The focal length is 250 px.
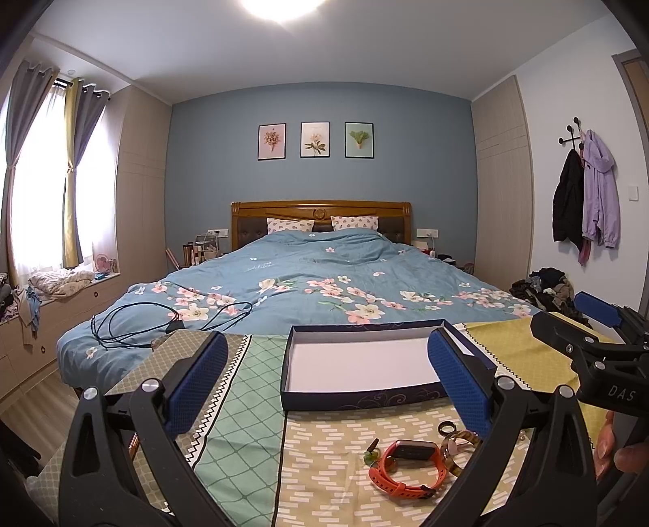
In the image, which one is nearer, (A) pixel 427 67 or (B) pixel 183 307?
(B) pixel 183 307

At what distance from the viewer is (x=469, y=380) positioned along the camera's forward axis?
0.226 feet

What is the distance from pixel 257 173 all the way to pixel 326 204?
0.805 metres

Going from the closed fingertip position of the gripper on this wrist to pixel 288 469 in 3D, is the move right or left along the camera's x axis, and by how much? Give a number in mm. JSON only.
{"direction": "left", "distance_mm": 37}

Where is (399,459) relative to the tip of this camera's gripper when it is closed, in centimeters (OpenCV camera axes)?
(7.2, 16.1, 5.1)

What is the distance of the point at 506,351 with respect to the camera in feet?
1.143

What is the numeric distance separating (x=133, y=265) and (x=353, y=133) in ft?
8.643

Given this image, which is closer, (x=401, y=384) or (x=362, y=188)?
(x=401, y=384)

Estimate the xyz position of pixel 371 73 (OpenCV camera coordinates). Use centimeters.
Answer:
(45.4, -193.5, 201.3)

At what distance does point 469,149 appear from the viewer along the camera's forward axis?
2320mm

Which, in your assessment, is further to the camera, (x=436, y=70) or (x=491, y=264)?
(x=491, y=264)

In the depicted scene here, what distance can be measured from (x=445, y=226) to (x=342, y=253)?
138.7 centimetres

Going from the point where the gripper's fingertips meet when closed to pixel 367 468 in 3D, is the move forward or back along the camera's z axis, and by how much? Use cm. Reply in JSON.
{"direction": "forward", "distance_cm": 4.4}

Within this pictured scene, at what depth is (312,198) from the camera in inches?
96.54

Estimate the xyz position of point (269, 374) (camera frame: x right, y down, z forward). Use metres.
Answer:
(-0.084, 0.166, 0.332)

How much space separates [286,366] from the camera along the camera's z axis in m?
0.318

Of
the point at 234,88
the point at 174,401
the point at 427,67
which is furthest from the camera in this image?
the point at 234,88

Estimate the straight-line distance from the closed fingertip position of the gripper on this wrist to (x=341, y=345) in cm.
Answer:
31.6

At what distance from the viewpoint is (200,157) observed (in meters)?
2.377

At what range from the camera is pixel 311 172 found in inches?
94.75

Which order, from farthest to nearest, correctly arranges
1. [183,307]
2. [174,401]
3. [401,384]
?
[183,307], [401,384], [174,401]

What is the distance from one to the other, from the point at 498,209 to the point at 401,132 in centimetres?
128.8

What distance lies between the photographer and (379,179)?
7.915 feet

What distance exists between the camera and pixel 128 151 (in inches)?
66.54

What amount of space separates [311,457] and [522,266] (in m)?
2.311

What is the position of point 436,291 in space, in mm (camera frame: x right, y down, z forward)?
(485, 135, 1029)

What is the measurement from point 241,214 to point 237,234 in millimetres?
202
